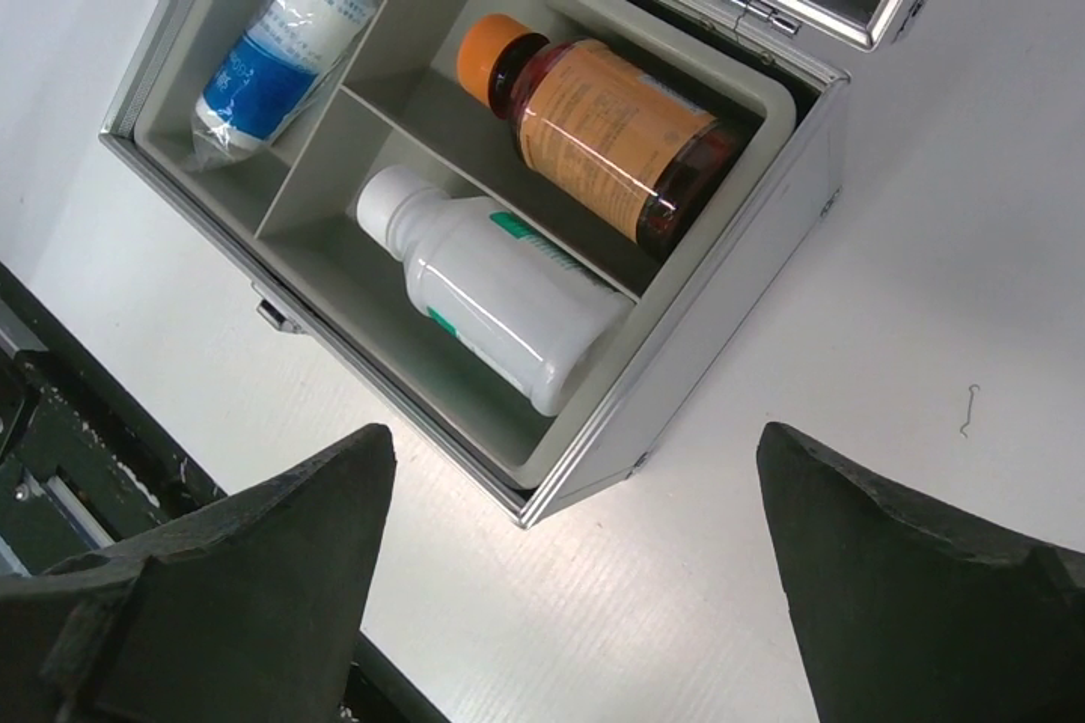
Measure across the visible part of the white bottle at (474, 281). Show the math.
Physical size ≈ 4.3 cm
Edges: (442, 325), (520, 220)
Apparent size = √((520 − 442)² + (325 − 220)²) = 131 px
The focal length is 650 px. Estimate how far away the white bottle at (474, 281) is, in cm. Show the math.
Distance = focal length × physical size ÷ apparent size = 650 × 4.3 ÷ 131 = 21.3 cm
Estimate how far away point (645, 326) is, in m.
0.186
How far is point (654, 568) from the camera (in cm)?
30.1
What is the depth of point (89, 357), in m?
0.453
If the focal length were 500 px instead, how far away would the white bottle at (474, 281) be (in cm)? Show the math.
Distance = focal length × physical size ÷ apparent size = 500 × 4.3 ÷ 131 = 16.4 cm
